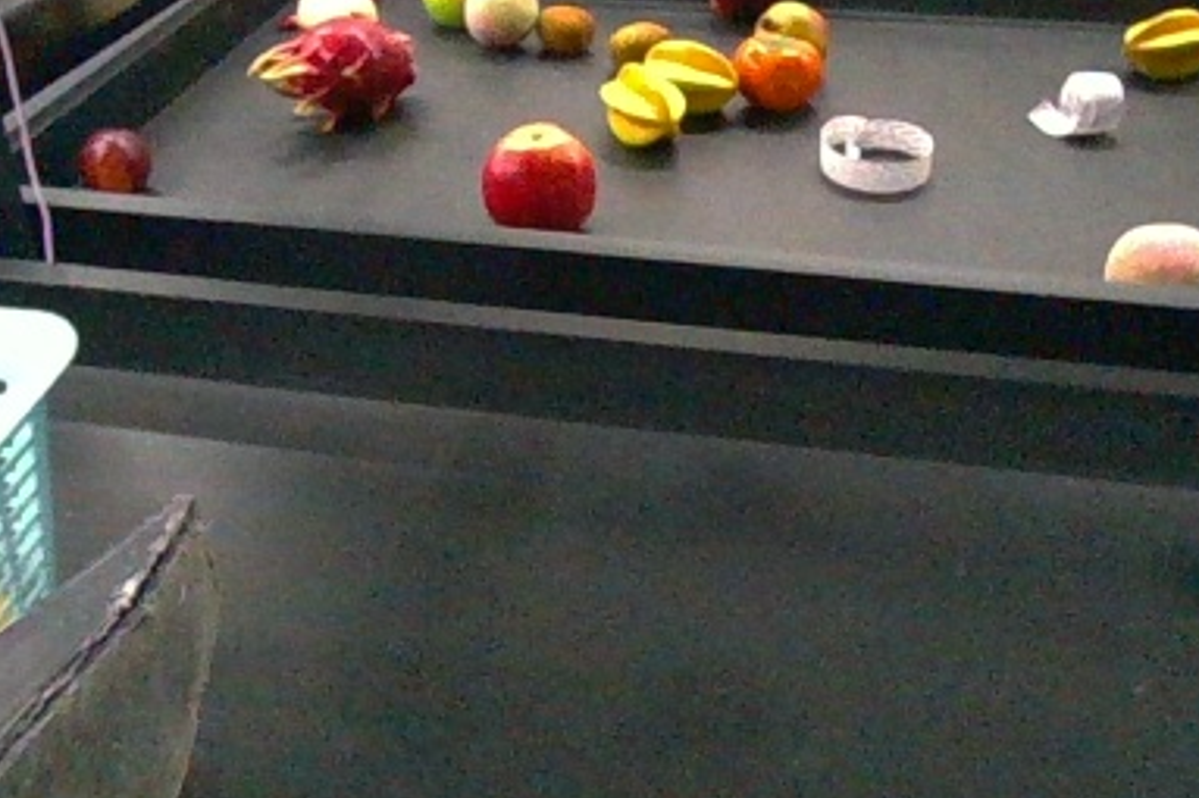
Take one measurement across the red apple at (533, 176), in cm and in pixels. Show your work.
Actual size ≈ 9.0 cm
Edges: (483, 176), (596, 176)
Apparent size = 596 - 483 = 113 px
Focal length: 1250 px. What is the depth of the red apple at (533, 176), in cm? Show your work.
Depth = focal length × actual size / apparent size = 1250 × 9.0 / 113 = 99.6 cm
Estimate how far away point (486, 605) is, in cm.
67.9
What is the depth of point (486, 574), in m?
0.700
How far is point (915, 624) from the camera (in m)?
0.663
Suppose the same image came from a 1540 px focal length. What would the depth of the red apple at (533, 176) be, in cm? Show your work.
Depth = focal length × actual size / apparent size = 1540 × 9.0 / 113 = 122.7 cm
